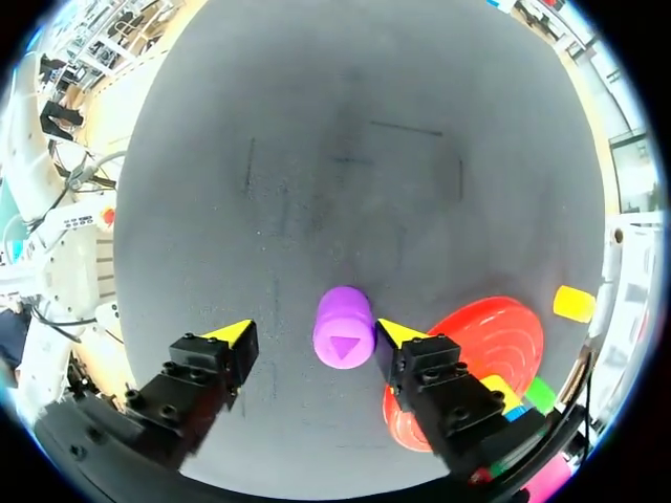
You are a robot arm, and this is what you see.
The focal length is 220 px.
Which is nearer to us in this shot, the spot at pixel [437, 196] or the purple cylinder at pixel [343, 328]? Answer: purple cylinder at pixel [343, 328]
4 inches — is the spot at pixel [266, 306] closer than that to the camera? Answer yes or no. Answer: No.
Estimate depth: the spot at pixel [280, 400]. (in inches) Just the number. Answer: 6.4
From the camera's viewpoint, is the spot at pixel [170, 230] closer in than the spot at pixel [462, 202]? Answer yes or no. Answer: No.
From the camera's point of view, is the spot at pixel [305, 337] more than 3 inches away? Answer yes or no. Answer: Yes.
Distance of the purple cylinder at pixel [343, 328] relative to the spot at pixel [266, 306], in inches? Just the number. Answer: 3.1
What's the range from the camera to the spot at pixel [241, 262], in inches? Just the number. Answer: 6.2
